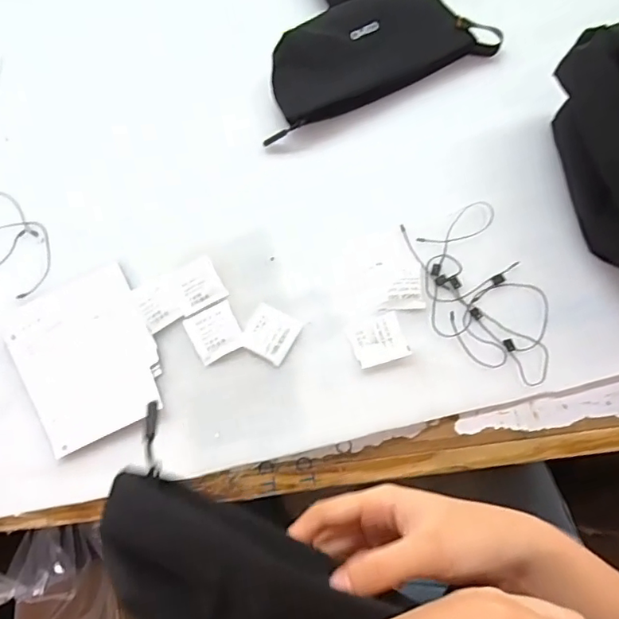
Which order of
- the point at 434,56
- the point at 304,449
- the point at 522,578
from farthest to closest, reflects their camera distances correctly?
the point at 434,56 → the point at 304,449 → the point at 522,578

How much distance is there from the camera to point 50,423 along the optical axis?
16.21 inches

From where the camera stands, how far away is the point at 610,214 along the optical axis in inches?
15.57

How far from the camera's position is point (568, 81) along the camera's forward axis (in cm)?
41.9

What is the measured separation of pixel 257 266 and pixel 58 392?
0.191 meters

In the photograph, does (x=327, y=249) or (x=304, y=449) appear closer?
(x=304, y=449)

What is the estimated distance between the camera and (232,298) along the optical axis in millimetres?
437

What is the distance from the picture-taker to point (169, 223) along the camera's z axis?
46.3 centimetres

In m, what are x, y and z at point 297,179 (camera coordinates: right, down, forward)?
(-0.011, -0.118, 0.469)

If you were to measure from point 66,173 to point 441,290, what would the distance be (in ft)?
1.175

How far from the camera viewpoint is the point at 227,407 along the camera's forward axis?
413 millimetres

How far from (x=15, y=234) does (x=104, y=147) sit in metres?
0.114

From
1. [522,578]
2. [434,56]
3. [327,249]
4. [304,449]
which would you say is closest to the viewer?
[522,578]

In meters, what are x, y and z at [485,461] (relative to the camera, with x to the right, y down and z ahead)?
(0.137, 0.118, 0.402)

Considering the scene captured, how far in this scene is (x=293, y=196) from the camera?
463 millimetres

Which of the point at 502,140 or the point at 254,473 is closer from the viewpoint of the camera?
the point at 254,473

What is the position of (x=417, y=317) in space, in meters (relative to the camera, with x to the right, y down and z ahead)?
(0.089, 0.006, 0.427)

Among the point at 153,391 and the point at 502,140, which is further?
the point at 502,140

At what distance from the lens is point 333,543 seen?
32.3 cm

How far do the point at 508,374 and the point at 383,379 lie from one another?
100 mm

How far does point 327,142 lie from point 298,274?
13.5 centimetres

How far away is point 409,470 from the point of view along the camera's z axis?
401 mm

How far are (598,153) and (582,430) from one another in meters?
0.214
